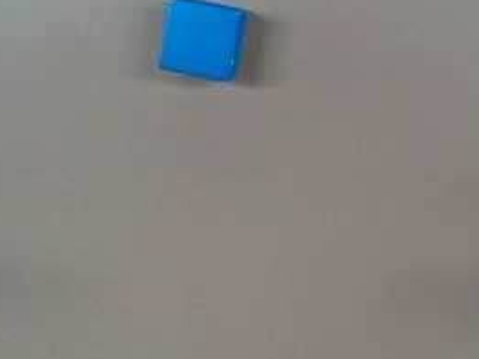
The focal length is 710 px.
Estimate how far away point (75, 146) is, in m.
0.54
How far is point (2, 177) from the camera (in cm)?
54.9
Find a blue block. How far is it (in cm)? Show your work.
Position in the image: (203, 31)
Edges: (164, 32), (241, 46)
Span in the image = √((241 − 164)² + (46 − 32)²) = 78 px
True span ≈ 5.3 cm
Depth = focal length × true span / span in the image = 710 × 5.3 / 78 = 48.2 cm
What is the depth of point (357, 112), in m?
0.53
